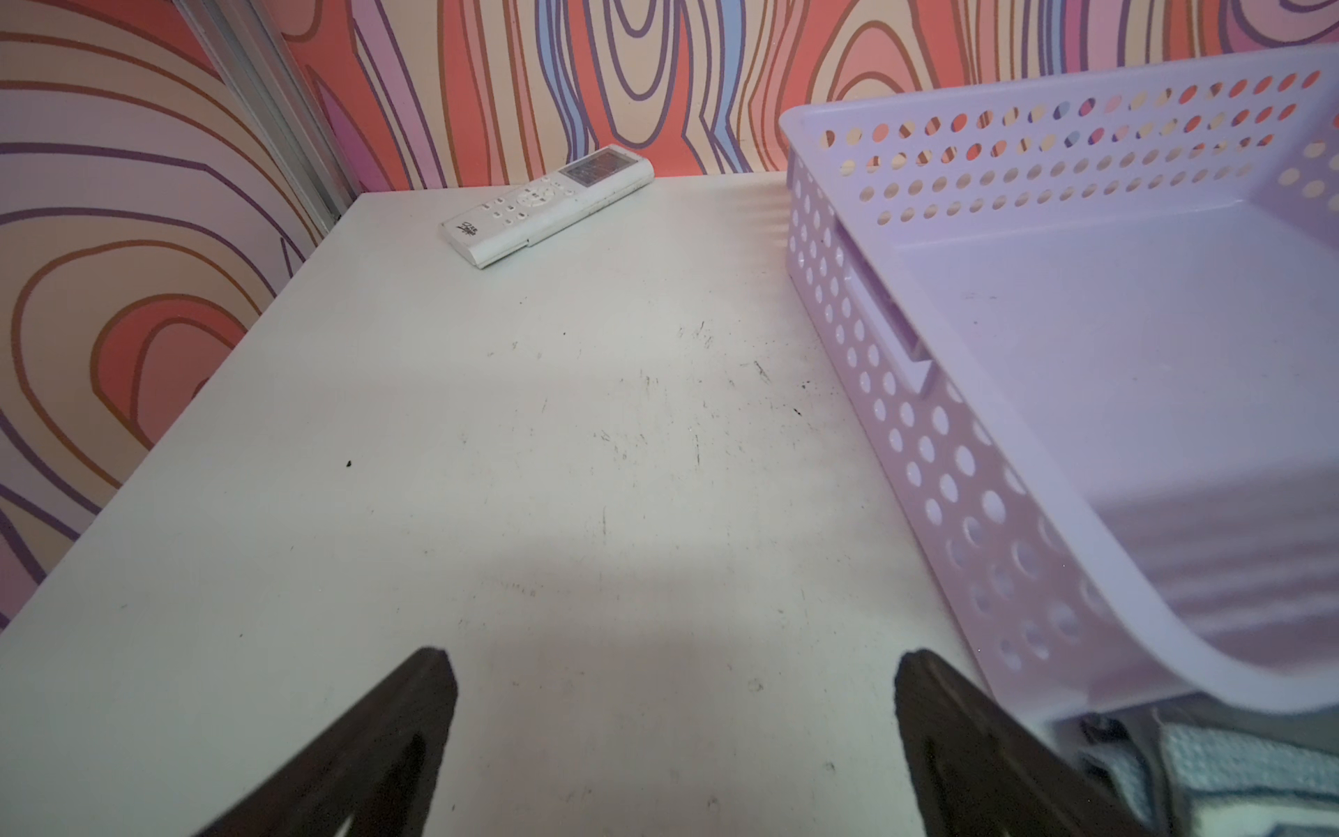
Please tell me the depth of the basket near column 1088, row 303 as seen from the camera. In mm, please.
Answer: 257 mm
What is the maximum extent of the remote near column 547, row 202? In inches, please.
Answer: 6.2 in
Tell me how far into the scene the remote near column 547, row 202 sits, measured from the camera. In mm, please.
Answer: 333 mm
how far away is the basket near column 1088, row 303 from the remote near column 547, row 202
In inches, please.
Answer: 13.3 in
